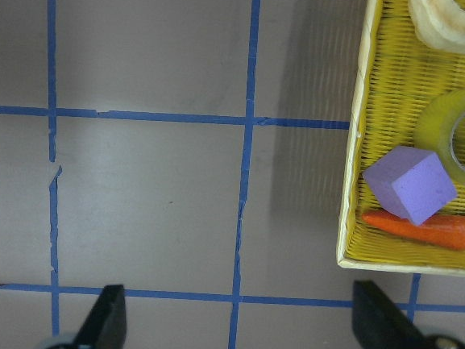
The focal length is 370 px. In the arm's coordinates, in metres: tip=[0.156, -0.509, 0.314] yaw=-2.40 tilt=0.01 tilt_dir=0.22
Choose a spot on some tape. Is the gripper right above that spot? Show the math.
Tape: at (438, 119)
Spot straight below the gripper: (221, 177)
Gap right in the image ≈ 0.243 m
Gap up in the image ≈ 0.067 m
Image right, in the arm's axes = (cos(yaw), sin(yaw)) = (cos(-2.40), sin(-2.40)) = (-0.737, -0.675)
Image up, in the arm's axes = (-sin(yaw), cos(yaw)) = (0.675, -0.737)
Move = gap right * image right + gap up * image up = 0.243 * (-0.737, -0.675) + 0.067 * (0.675, -0.737) = (-0.134, -0.213) m
Target = tip + move = (0.156, -0.509) + (-0.134, -0.213) = (0.022, -0.722) m
Distance to move = sqrt((-0.134)^2 + (-0.213)^2) = 0.252 m
Lined up (within 0.02 m)? 0.252 >= 0.02, so no
